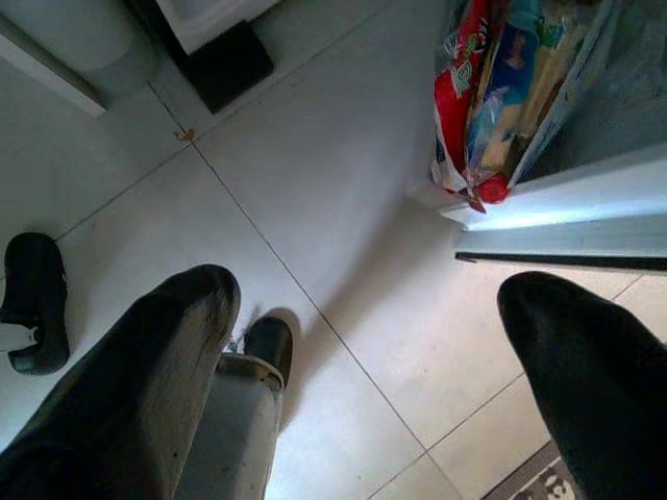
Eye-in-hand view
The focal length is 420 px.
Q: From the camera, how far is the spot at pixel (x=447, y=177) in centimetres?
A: 38.8
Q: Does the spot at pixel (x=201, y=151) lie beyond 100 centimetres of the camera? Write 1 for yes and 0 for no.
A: 0
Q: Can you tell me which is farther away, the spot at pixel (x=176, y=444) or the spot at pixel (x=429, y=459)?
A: spot at pixel (x=429, y=459)
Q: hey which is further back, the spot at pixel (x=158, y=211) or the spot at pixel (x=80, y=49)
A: spot at pixel (x=158, y=211)
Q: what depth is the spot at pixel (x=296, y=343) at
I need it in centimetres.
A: 61.9
